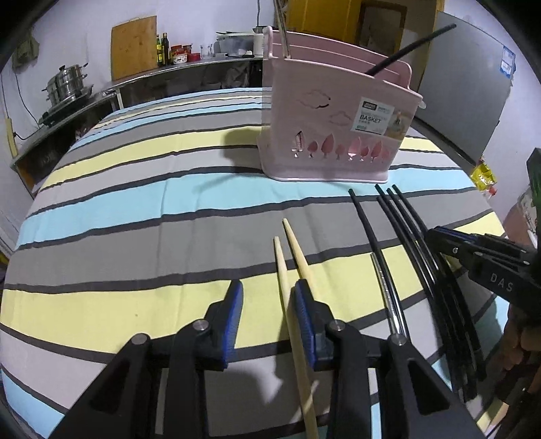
### Checking: how far is the spot at pixel [226, 225] from my camera right now? Roughly is fine.
15 cm

### How long would a straight line from the spot at pixel [210, 158] to the spot at pixel [372, 292] be? Roughly is fine.
19 cm

### From the camera, how far is the spot at pixel [245, 353]? Roughly is fine.
10 cm

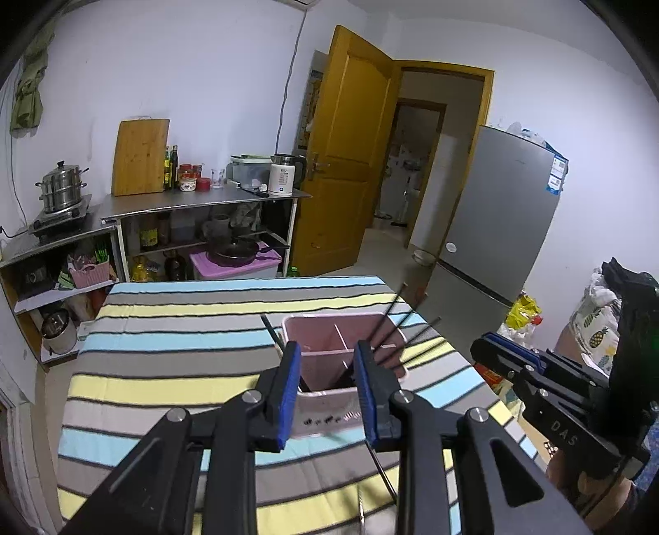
### Checking: how far is the spot at pixel [409, 182] from my camera right now? Roughly is fine.
382 cm

### How long would a straight line from the spot at pixel [329, 307] to the spot at pixel [409, 182] be? Roughly is fine.
393 cm

### From the camera, how far is the spot at pixel [370, 479]? Roughly is fine.
25 cm

